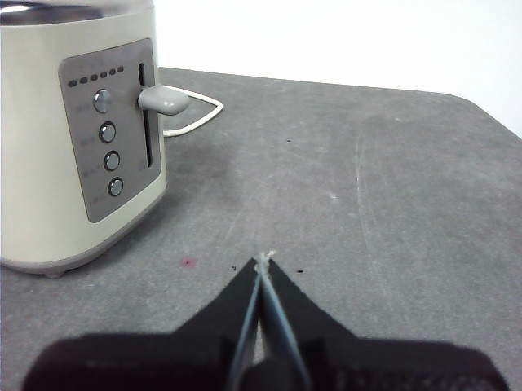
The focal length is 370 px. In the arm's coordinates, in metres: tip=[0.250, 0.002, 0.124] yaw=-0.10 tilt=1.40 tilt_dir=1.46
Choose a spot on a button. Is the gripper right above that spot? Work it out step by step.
Button: at (102, 101)
Going straight down, the gripper lands: below the picture
Error right in the picture: about -0.104 m
Error up in the picture: about 0.122 m
Picture right, in the arm's axes = (cos(yaw), sin(yaw)) = (cos(-0.10), sin(-0.10)) = (0.995, -0.100)
Picture up, in the arm's axes = (-sin(yaw), cos(yaw)) = (0.100, 0.995)
Move = error right * picture right + error up * picture up = -0.104 * (0.995, -0.100) + 0.122 * (0.100, 0.995) = (-0.091, 0.132) m
Goal = tip + move = (0.250, 0.002) + (-0.091, 0.132) = (0.159, 0.134) m
Distance to move = sqrt((-0.091)^2 + 0.132^2) = 0.160 m
Lined up (within 0.02 m)? 0.160 >= 0.02, so no
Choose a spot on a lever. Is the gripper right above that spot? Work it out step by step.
Lever: at (160, 98)
Going straight down, the gripper lands: below the picture
Error right in the picture: about -0.075 m
Error up in the picture: about 0.147 m
Picture right, in the arm's axes = (cos(yaw), sin(yaw)) = (cos(-0.10), sin(-0.10)) = (0.995, -0.100)
Picture up, in the arm's axes = (-sin(yaw), cos(yaw)) = (0.100, 0.995)
Move = error right * picture right + error up * picture up = -0.075 * (0.995, -0.100) + 0.147 * (0.100, 0.995) = (-0.060, 0.154) m
Goal = tip + move = (0.250, 0.002) + (-0.060, 0.154) = (0.190, 0.156) m
Distance to move = sqrt((-0.060)^2 + 0.154^2) = 0.165 m
Lined up (within 0.02 m)? 0.165 >= 0.02, so no
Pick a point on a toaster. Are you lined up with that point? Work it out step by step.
Toaster: at (84, 98)
Going straight down, the gripper lands: below the picture
Error right in the picture: about -0.109 m
Error up in the picture: about 0.111 m
Picture right, in the arm's axes = (cos(yaw), sin(yaw)) = (cos(-0.10), sin(-0.10)) = (0.995, -0.100)
Picture up, in the arm's axes = (-sin(yaw), cos(yaw)) = (0.100, 0.995)
Move = error right * picture right + error up * picture up = -0.109 * (0.995, -0.100) + 0.111 * (0.100, 0.995) = (-0.097, 0.121) m
Goal = tip + move = (0.250, 0.002) + (-0.097, 0.121) = (0.153, 0.123) m
Distance to move = sqrt((-0.097)^2 + 0.121^2) = 0.155 m
Lined up (within 0.02 m)? 0.155 >= 0.02, so no
